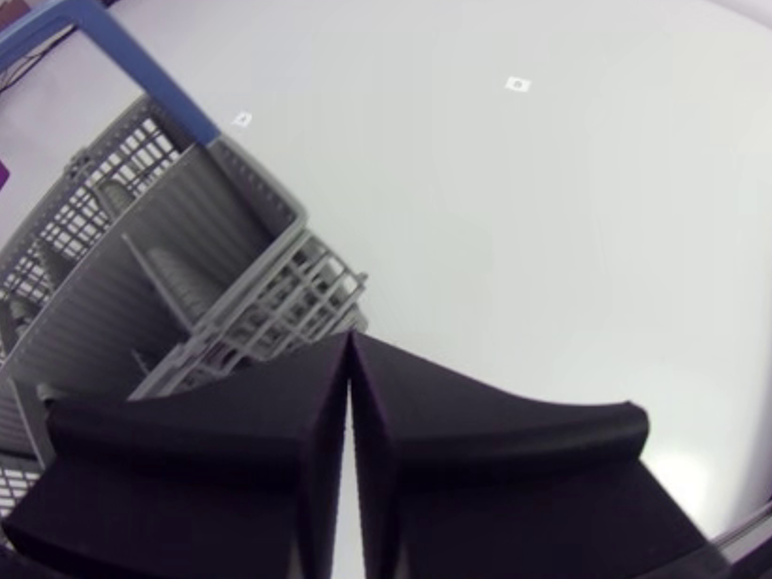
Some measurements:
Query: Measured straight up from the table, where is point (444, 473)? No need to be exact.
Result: around 19 cm
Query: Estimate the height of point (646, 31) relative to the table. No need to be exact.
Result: around 0 cm
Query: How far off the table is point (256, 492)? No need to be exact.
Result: around 19 cm
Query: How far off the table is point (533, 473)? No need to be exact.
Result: around 18 cm
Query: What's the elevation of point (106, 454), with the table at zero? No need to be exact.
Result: around 20 cm
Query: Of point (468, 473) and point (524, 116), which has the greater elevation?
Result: point (468, 473)
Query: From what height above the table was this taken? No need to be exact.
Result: around 23 cm
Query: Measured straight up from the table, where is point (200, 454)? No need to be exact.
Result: around 19 cm
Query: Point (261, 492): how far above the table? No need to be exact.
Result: around 19 cm
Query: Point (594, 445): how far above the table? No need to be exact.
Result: around 18 cm
